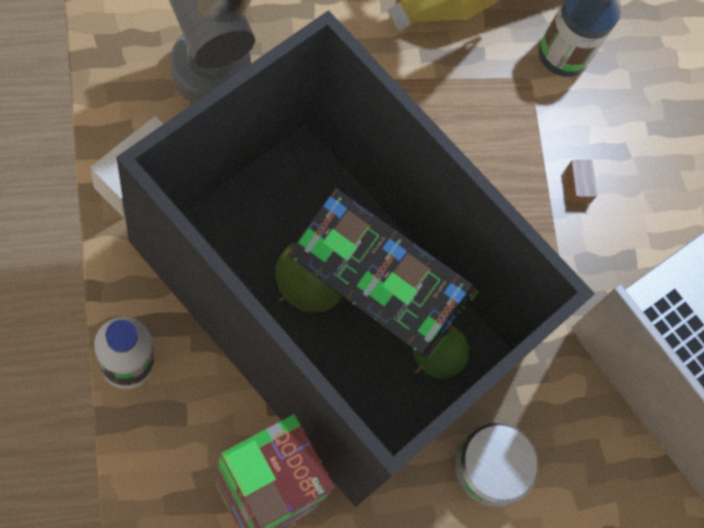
How far back from the lens is the bottle seen at 124,352, in centimeters? Roughly is fine. Say it as you would aloud.
one hundred five centimetres
Tell me how far into the scene the point at 224,349 sits, measured from the camera. Report lengths in centimeters. Roughly is fine. Say it as you would aloud.
one hundred fifteen centimetres
Is the separation between the box seen at 383,273 and the camera under 230 centimetres?
yes
